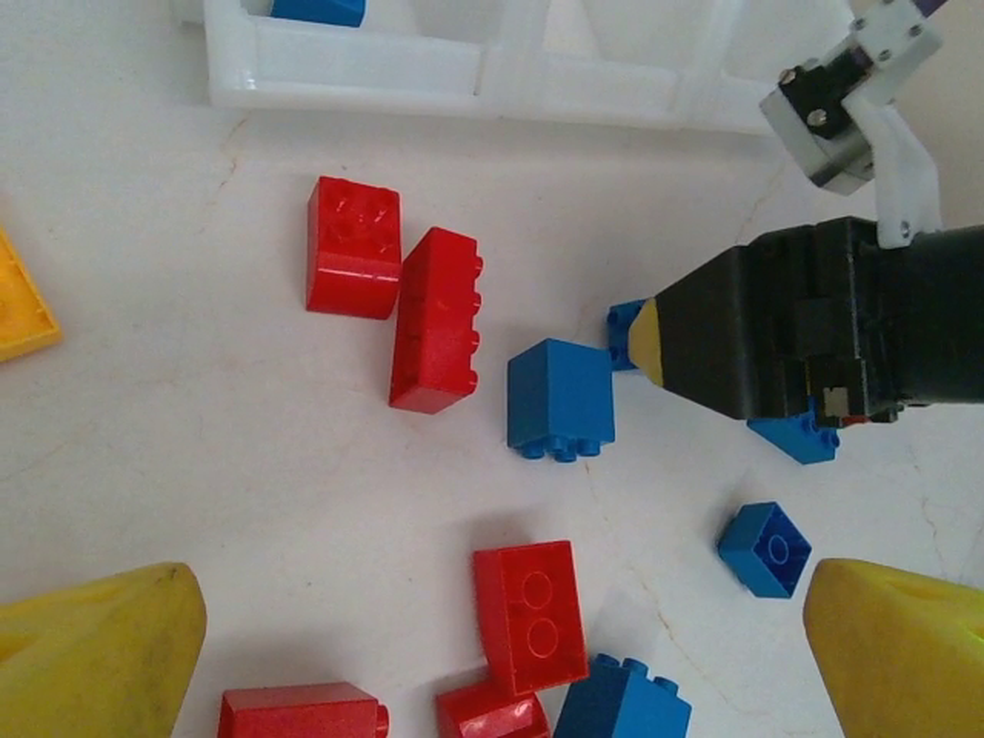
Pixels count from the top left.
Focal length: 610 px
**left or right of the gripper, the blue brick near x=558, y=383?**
right

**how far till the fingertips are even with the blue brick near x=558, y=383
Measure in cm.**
13.8 cm

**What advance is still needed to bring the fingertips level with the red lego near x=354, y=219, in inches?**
6.1 in

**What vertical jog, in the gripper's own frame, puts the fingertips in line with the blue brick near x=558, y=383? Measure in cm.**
down by 3.4 cm

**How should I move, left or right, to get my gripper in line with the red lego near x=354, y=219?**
left

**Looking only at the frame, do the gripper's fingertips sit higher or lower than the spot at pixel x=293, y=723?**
higher

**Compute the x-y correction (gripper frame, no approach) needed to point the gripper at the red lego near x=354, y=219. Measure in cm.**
left by 5.4 cm / up by 2.5 cm

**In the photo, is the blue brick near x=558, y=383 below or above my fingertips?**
above

